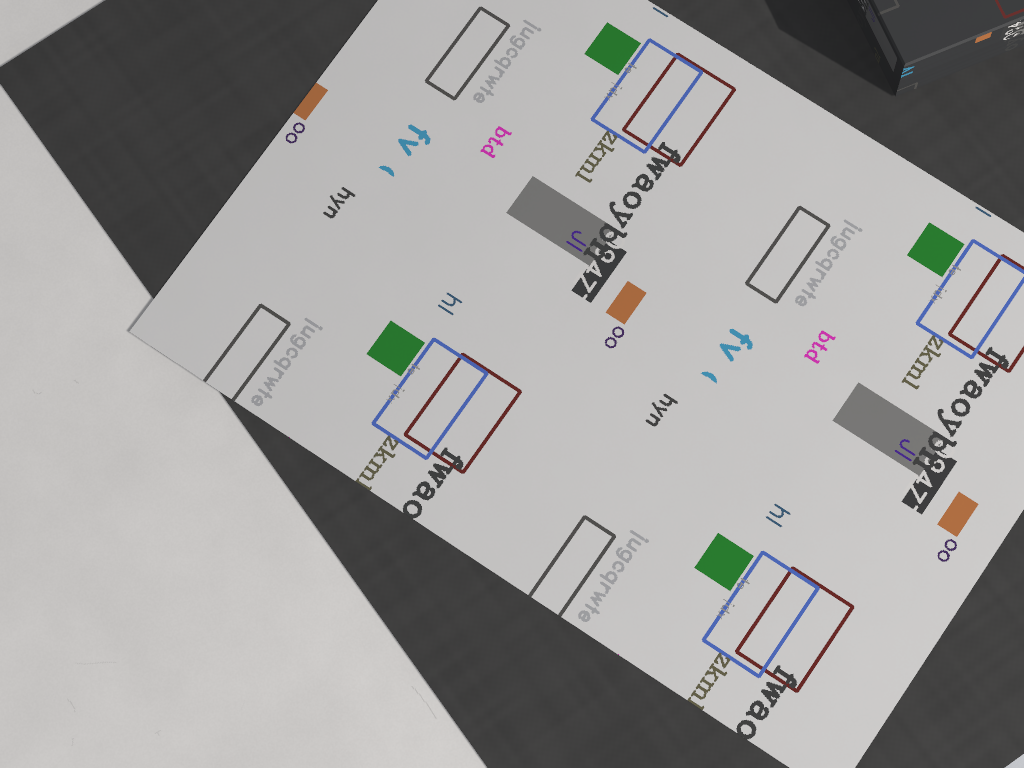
The point at (752, 531) lies at roughly 43.8 in from the camera.
Straight-line distance, the point at (685, 333) to the point at (534, 388): 2.3 in.
The distance between the lens and the point at (513, 50) is 45.9 in.
The depth of the point at (814, 425) is 44.2 in.
From the viewpoint of this photo, the point at (685, 333) is 44.6 in away.
The estimated depth of the point at (534, 388) from the camera is 44.4 in.
The actual distance between the point at (814, 425) and the point at (513, 50) is close to 7.0 in.
